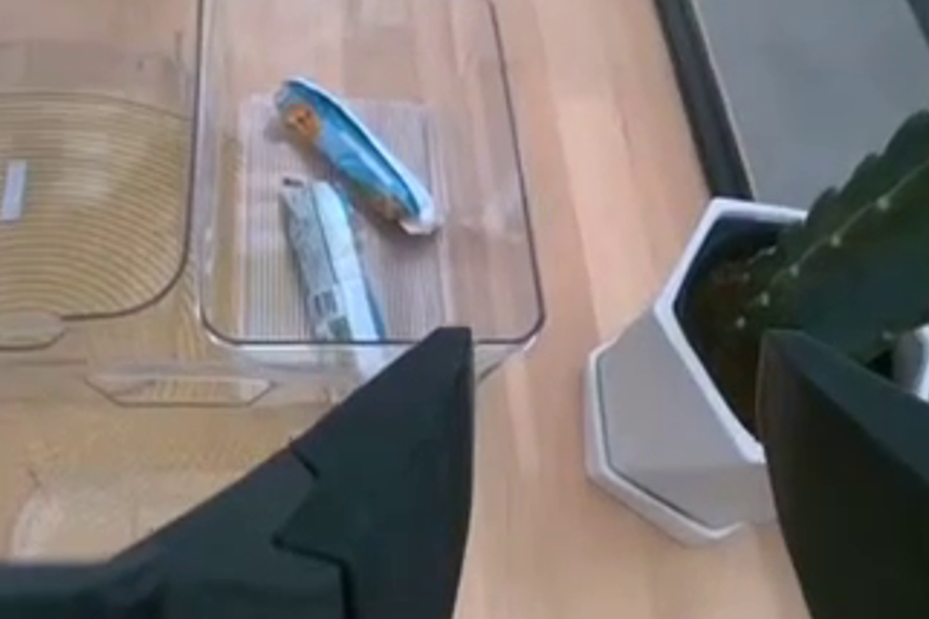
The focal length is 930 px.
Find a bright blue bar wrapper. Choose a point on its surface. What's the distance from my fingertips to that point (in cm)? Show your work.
Where the fingertips would meet: at (614, 374), depth ≈ 10.9 cm
Bright blue bar wrapper: at (314, 114), depth ≈ 55.5 cm
Ahead = object depth - fingertip depth = 55.5 - 10.9 = 44.6 cm
Right of the fingertips ≈ -13.5 cm
Down from the fingertips ≈ -7.9 cm
Straight-line distance = sqrt(ahead^2 + right^2 + down^2) = sqrt(44.6^2 + (-13.5)^2 + (-7.9)^2) = 47.3 cm
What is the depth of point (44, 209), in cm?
51.0
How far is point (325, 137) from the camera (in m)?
0.55
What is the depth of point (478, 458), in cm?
49.8
